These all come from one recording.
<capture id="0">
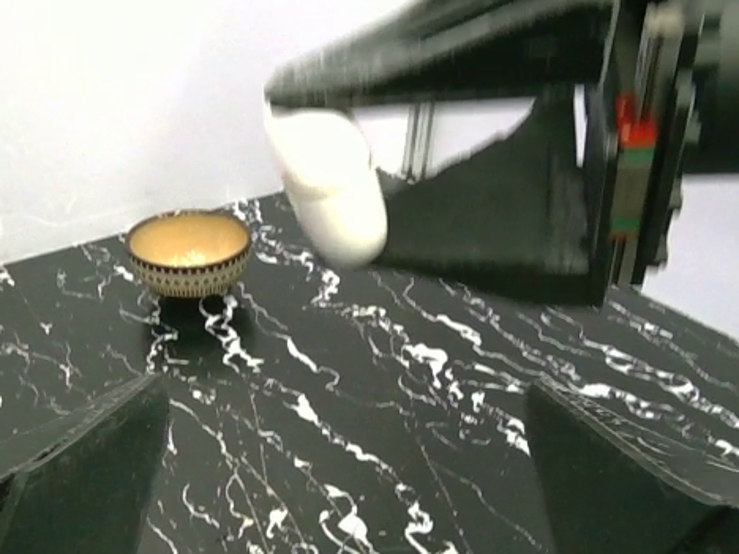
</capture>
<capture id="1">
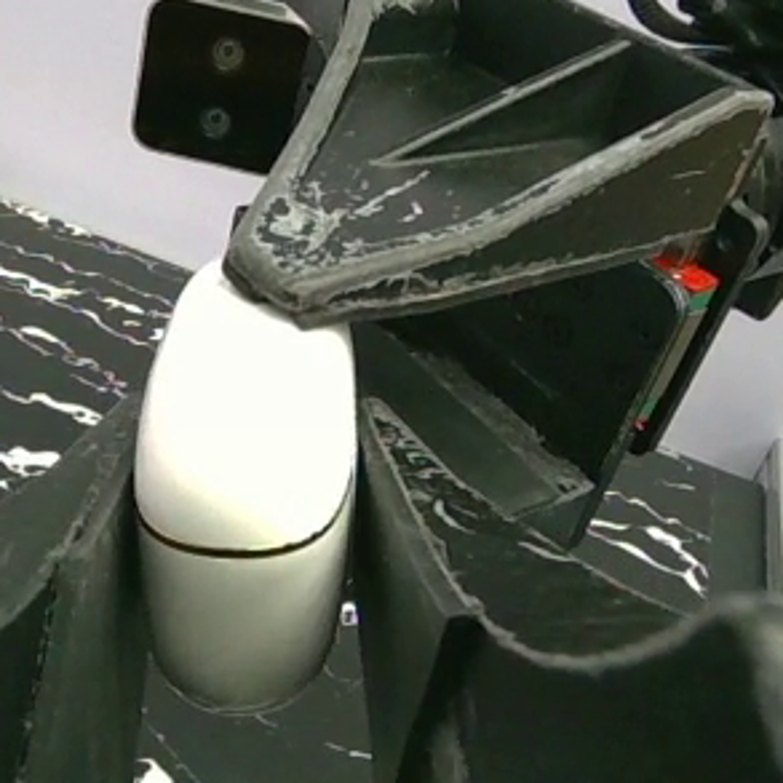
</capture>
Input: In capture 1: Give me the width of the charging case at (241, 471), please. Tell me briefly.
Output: Edge to edge, the charging case at (241, 471) spans 22 millimeters.
